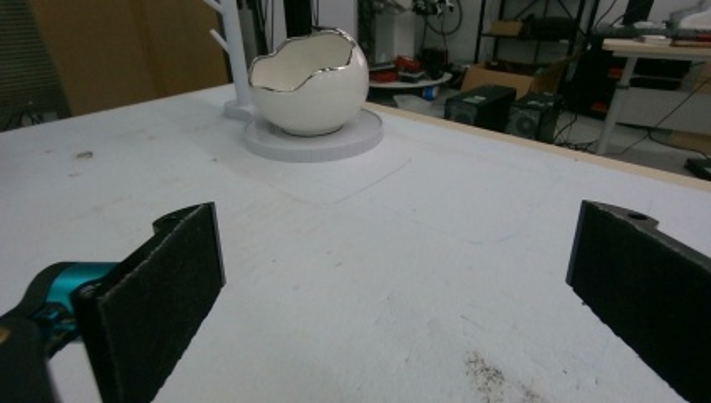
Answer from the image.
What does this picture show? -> A gripper's two dark jaws are open over a scuffed white tabletop, with a round bowl on a stand ahead and a cluttered workspace behind.
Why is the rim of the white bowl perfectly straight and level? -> It isn't; the bowl's rim is wavy and uneven.
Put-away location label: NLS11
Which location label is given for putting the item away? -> The put-away location label is NLS11.
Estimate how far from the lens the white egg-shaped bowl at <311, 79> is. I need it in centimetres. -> 35 cm
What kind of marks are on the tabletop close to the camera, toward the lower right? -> Dark speckled smudges
